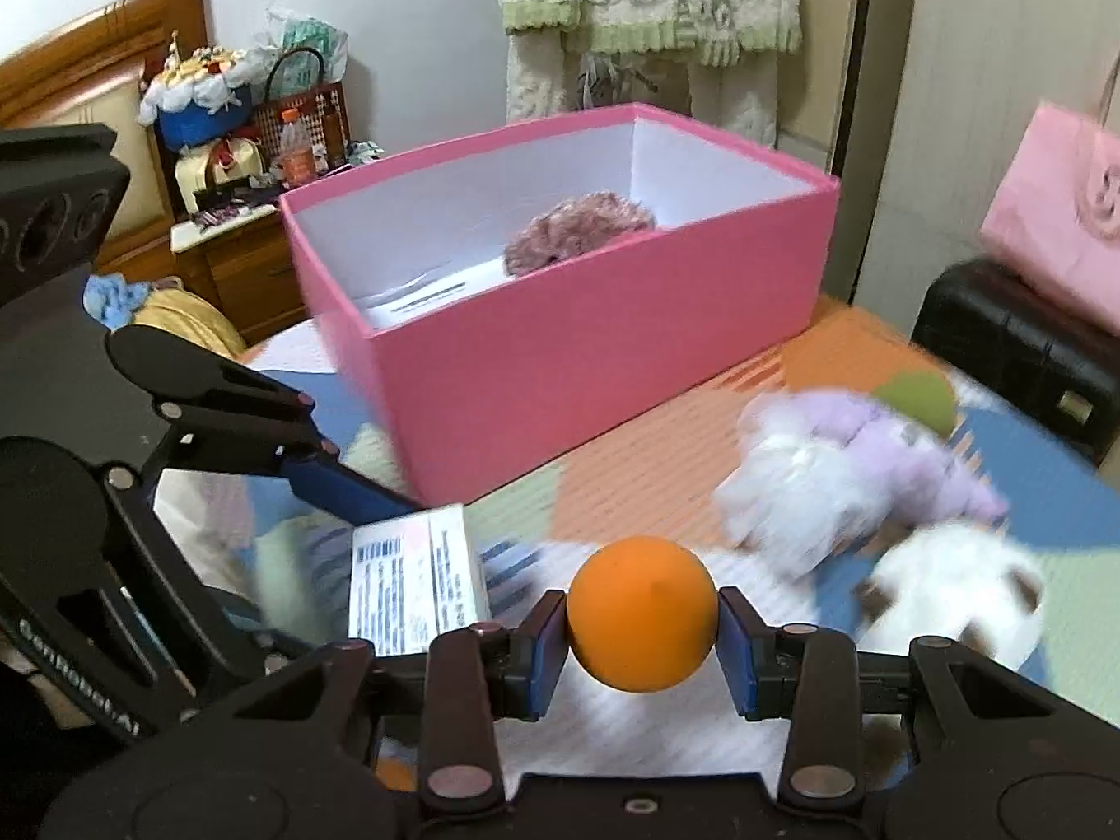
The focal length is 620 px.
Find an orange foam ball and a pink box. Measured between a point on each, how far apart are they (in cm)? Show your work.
Orange foam ball: pixel (642, 603), depth ~ 12.2 cm
Pink box: pixel (501, 380), depth ~ 25.2 cm
Difference in the image plane ~ 8.7 cm
Depth difference = 25.2 - 12.2 = 13.0 cm
Straight-line distance = sqrt(difference in the image plane**2 + depth difference**2) = sqrt(8.7**2 + 13.0**2) = 15.6 cm
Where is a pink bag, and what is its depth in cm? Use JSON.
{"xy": [1091, 217], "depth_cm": 61.1}
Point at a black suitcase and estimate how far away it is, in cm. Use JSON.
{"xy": [1072, 376], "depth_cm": 66.0}
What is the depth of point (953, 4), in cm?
65.4
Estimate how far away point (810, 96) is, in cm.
104.3
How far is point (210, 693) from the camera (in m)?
0.097
